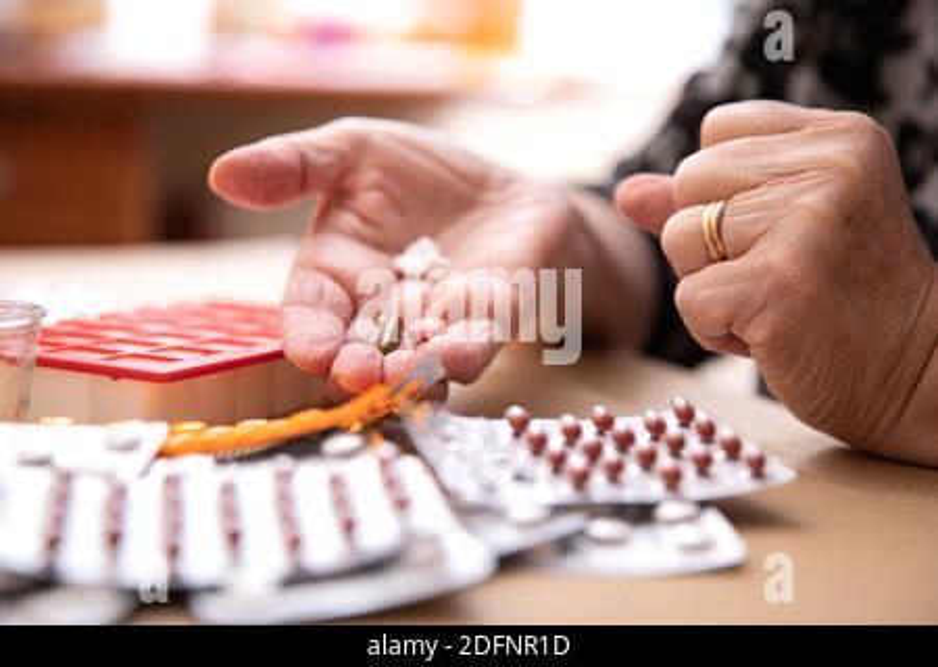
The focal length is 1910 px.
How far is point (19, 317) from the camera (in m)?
0.553
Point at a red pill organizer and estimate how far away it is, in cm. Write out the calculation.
Position in the image: (169, 365)
Endpoints: (36, 369), (317, 380)
Size in pixels = sqrt((317 - 36)^2 + (380 - 369)^2) = 281 px
Actual size ≈ 8.6 cm
Depth = focal length * actual size / size in pixels = 1910 * 8.6 / 281 = 58.5 cm
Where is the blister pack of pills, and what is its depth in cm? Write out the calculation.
Position in the image: (590, 457)
Endpoints: (415, 445), (791, 470)
Size in pixels = sqrt((791 - 415)^2 + (470 - 445)^2) = 377 px
Actual size ≈ 10.0 cm
Depth = focal length * actual size / size in pixels = 1910 * 10.0 / 377 = 50.7 cm
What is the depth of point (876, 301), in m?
0.556
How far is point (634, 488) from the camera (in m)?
0.494
